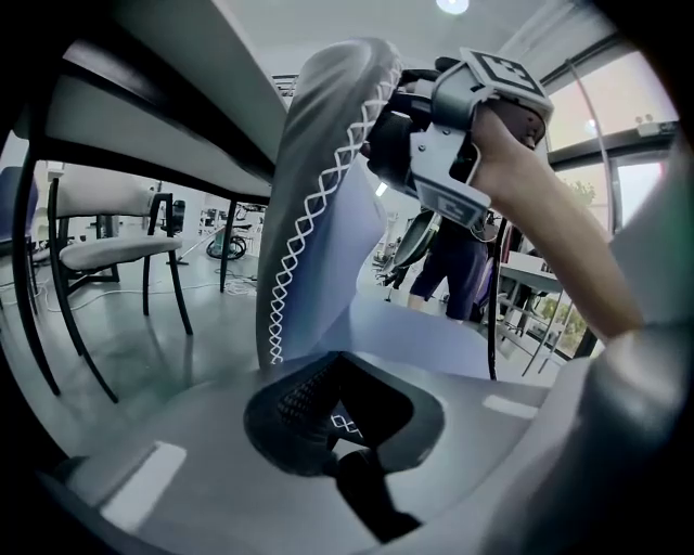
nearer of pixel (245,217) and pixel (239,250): pixel (239,250)
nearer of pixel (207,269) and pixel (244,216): pixel (207,269)
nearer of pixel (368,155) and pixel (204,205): pixel (368,155)
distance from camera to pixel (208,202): 2.40m
